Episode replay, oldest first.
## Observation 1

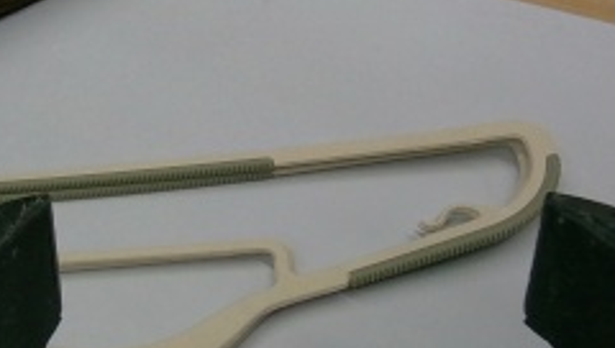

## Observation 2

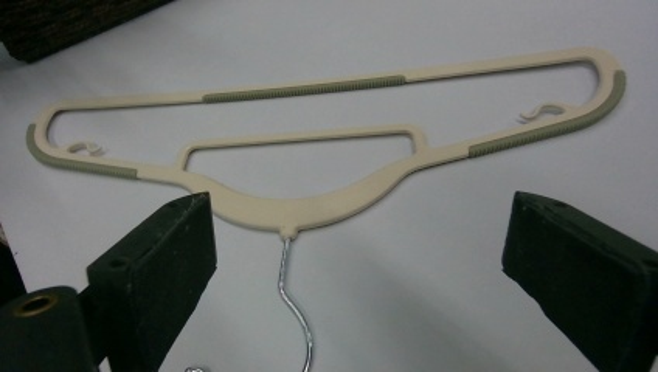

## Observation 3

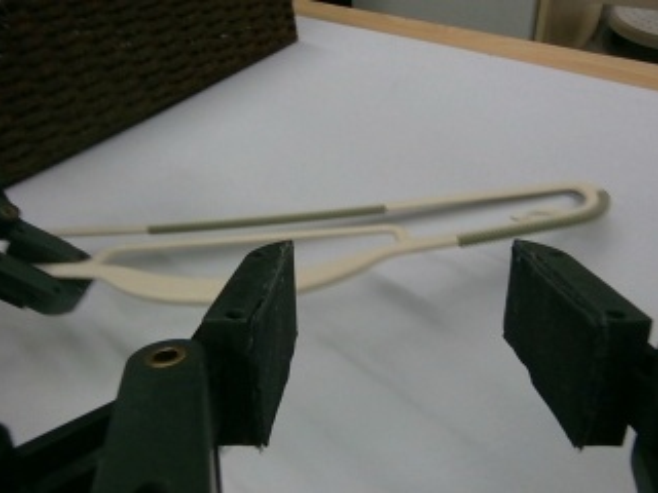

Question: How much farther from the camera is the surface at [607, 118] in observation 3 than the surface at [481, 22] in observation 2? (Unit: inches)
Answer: 2.2 inches

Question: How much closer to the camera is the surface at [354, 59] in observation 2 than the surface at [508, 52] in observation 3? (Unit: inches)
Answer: 8.0 inches

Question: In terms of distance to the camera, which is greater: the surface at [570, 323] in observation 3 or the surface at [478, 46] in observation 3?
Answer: the surface at [478, 46] in observation 3

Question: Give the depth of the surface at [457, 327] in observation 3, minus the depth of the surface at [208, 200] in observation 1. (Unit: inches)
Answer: -2.0 inches

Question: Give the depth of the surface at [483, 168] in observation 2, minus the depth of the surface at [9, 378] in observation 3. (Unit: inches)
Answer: -2.6 inches

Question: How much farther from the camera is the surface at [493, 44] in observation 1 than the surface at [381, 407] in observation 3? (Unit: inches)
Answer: 6.7 inches

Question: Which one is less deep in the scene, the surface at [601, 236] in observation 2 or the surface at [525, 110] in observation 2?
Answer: the surface at [601, 236] in observation 2

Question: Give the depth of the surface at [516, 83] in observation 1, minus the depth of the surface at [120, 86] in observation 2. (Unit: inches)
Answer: 2.5 inches

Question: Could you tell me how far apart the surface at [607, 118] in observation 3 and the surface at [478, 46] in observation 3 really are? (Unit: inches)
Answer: about 8.1 inches

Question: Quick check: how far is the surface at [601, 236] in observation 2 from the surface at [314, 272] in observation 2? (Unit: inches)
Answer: about 4.4 inches

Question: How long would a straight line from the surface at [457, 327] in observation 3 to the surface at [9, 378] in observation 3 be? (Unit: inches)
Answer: about 9.3 inches

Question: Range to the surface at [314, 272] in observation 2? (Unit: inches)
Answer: about 6.2 inches

